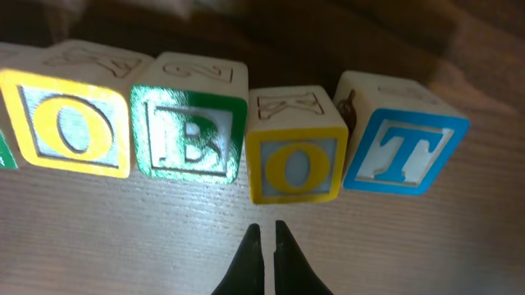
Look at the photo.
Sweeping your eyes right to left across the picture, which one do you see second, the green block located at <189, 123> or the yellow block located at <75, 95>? The yellow block
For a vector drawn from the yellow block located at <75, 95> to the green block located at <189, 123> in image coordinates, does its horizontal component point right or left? Right
